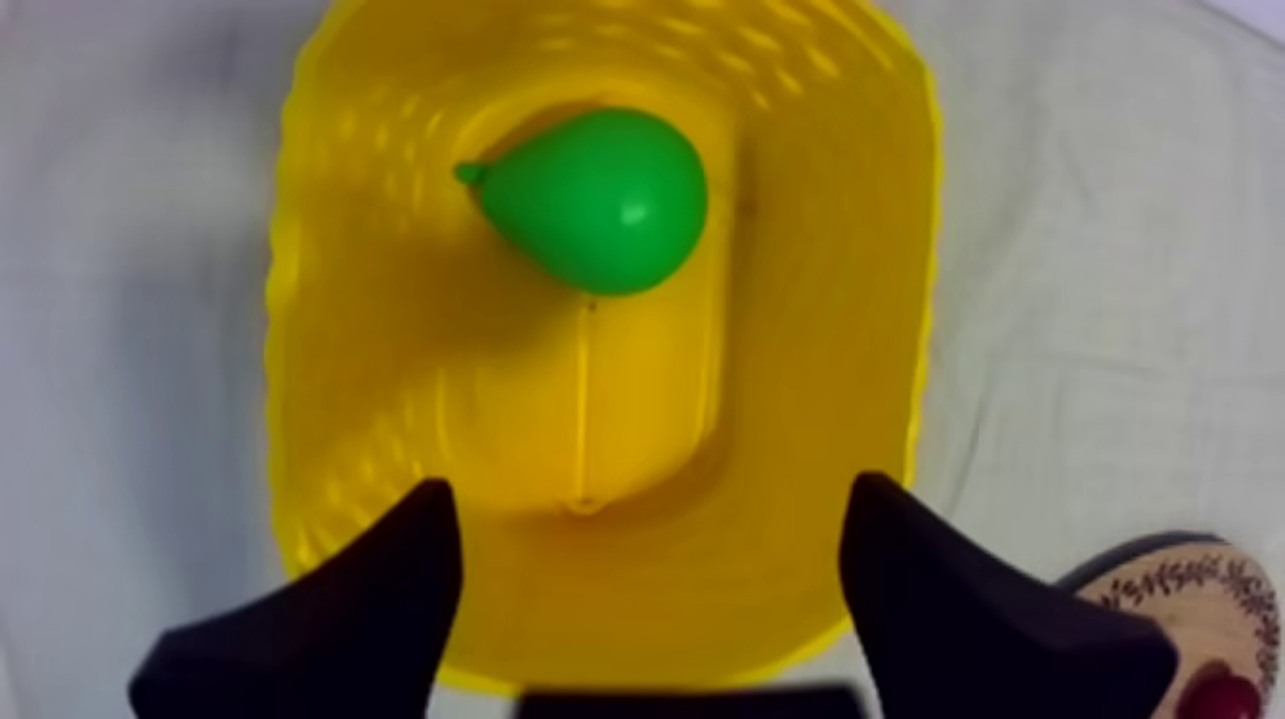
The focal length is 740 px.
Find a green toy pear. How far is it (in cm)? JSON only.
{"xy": [603, 197], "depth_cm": 22.8}
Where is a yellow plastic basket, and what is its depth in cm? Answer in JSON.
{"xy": [364, 326], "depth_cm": 23.5}
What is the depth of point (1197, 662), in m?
0.348
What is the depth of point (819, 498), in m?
0.246
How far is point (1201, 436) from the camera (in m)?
0.333
